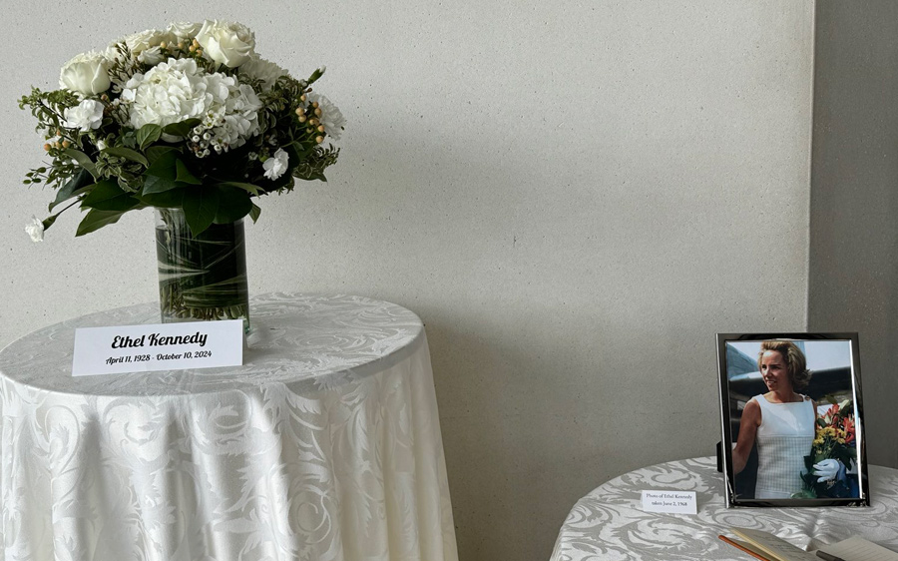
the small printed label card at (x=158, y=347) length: 0.24 m.
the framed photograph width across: 0.22 m.
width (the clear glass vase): 0.14 m.
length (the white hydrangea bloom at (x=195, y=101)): 0.19 m.
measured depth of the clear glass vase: 1.67 m.
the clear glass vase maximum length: 0.21 m.
